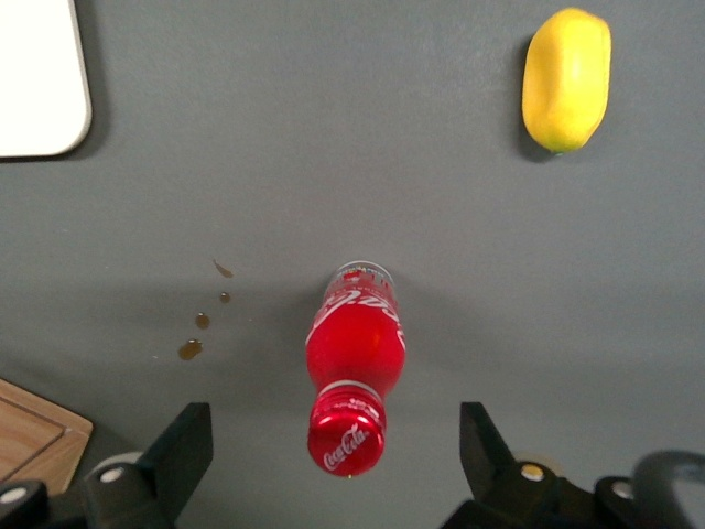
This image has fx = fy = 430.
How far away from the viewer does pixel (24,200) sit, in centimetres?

31.6 cm

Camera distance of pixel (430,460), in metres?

0.353 m

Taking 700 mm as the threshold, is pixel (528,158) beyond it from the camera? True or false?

false

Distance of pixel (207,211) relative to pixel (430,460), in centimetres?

26.9 cm

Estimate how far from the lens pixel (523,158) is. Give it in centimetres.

30.1 cm

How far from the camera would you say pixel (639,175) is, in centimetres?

30.1 cm

